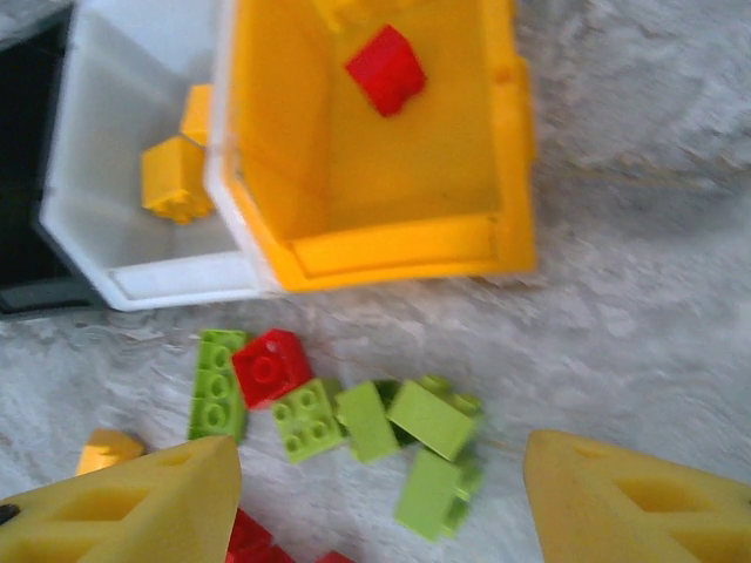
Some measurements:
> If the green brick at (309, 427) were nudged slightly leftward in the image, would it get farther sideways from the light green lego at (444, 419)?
yes
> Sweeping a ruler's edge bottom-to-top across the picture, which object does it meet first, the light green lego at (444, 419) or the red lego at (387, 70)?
the light green lego
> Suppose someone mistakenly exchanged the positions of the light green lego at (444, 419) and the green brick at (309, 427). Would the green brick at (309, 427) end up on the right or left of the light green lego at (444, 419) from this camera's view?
right
